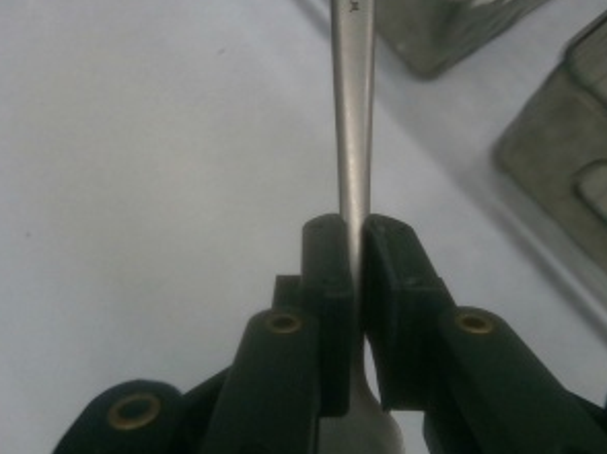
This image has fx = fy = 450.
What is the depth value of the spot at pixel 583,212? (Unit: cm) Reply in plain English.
From where the picture was taken, the spot at pixel 583,212 is about 17.6 cm away.
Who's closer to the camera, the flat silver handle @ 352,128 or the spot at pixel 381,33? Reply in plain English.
In the comparison between the flat silver handle @ 352,128 and the spot at pixel 381,33, the closer to the camera is the flat silver handle @ 352,128.
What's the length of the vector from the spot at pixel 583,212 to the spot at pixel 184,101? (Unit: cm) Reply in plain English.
The distance separating the spot at pixel 583,212 and the spot at pixel 184,101 is roughly 18.9 cm.
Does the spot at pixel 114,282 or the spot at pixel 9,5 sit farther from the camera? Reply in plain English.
Comparing how far the spot at pixel 114,282 and the spot at pixel 9,5 are from the camera, the farther is the spot at pixel 9,5.
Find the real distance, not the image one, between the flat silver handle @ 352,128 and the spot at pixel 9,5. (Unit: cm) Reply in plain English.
Measured point to point, the flat silver handle @ 352,128 and the spot at pixel 9,5 are 25.9 cm apart.
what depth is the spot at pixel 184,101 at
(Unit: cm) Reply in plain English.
Relative to the camera, the spot at pixel 184,101 sits at a depth of 22.7 cm.
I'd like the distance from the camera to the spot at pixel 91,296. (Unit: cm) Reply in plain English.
The spot at pixel 91,296 sits 21.0 cm from the camera.
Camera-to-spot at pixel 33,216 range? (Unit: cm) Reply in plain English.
By my estimate, the spot at pixel 33,216 is 22.0 cm from the camera.
